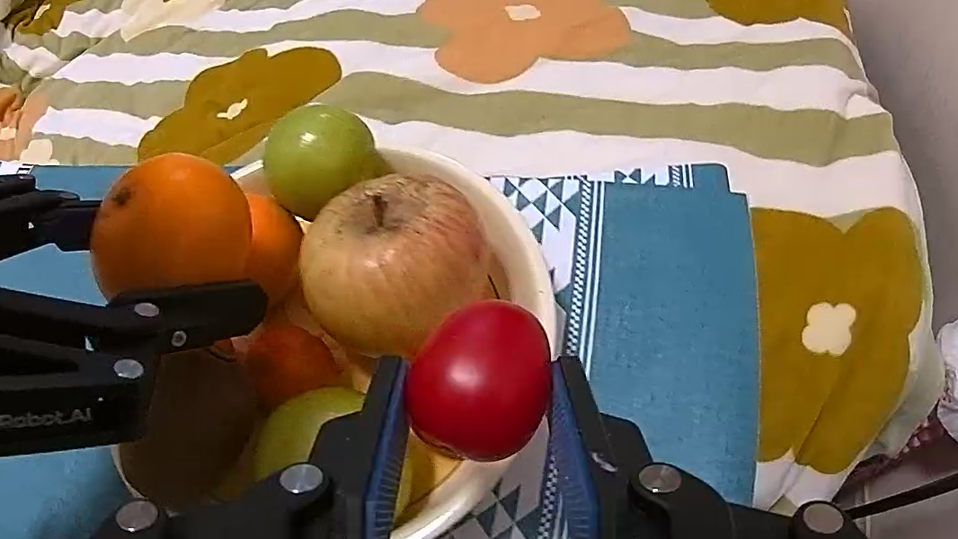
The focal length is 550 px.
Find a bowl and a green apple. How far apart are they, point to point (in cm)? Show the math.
Bowl: at (520, 279), depth ~ 21.5 cm
Green apple: at (321, 150), depth ~ 22.1 cm
Offset across the image ~ 9.7 cm
Depth offset = 22.1 - 21.5 = 0.6 cm
Distance = sqrt(offset across the image**2 + depth offset**2) = sqrt(9.7**2 + 0.6**2) = 9.7 cm
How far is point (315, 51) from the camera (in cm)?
69.7
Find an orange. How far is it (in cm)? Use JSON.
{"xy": [171, 223], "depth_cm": 14.5}
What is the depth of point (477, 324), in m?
0.117
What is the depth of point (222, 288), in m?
0.150
